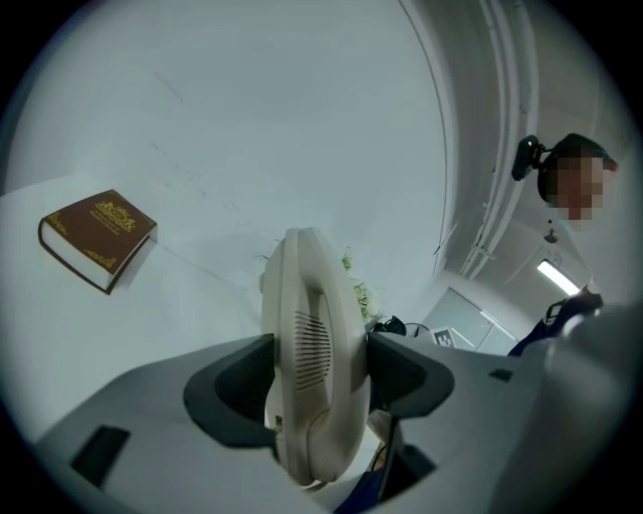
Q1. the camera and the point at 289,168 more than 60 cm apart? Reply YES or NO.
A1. NO

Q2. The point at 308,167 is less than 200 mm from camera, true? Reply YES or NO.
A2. NO

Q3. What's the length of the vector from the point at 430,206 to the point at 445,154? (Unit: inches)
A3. Roughly 15.3 in.

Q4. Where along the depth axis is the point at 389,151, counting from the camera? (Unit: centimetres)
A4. About 51.0 cm.

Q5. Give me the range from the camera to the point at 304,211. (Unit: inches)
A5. About 18.6 in.

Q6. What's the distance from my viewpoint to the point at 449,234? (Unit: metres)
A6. Estimated at 1.450 m.

